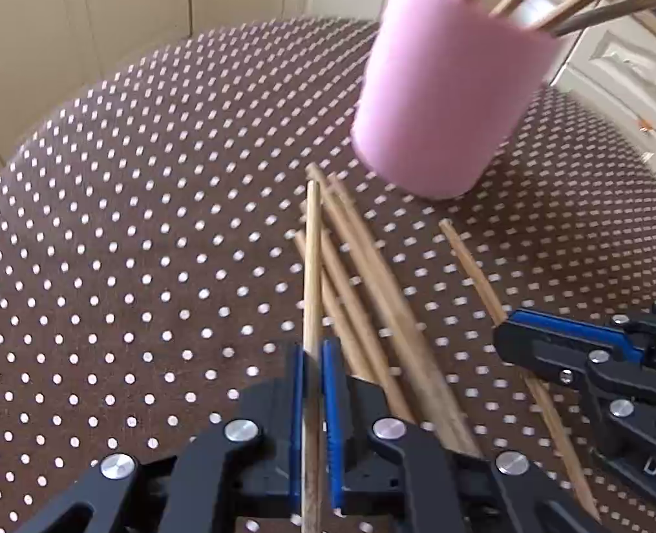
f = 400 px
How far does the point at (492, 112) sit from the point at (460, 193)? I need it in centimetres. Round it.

Around 6 centimetres.

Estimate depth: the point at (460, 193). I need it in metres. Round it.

Around 0.21 metres.

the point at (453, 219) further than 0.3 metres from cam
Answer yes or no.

No.

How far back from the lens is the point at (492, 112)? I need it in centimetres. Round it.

Around 16 centimetres.

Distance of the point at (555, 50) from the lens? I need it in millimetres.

Around 127 millimetres.

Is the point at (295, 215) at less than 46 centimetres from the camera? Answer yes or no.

Yes.

